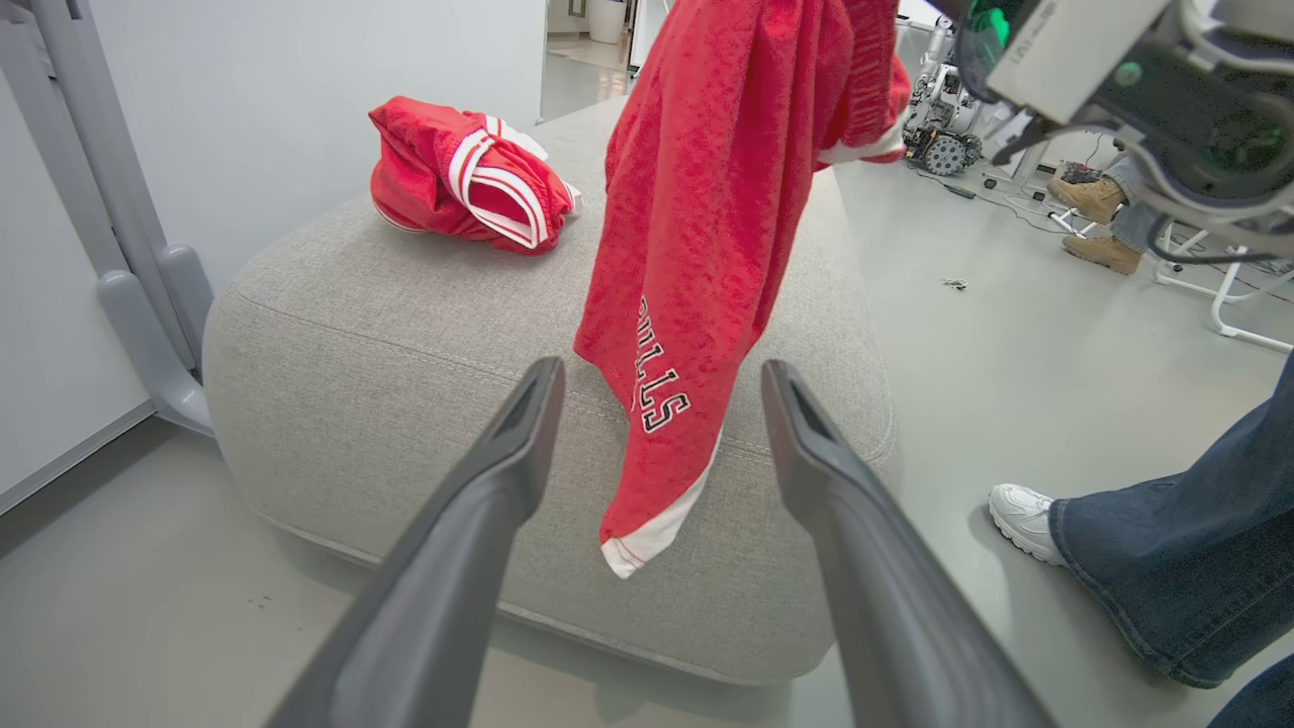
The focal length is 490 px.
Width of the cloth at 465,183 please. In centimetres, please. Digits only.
9.1
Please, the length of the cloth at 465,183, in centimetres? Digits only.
14.3
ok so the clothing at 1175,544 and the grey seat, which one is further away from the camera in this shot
clothing
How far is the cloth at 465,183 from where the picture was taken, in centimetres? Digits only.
33.4
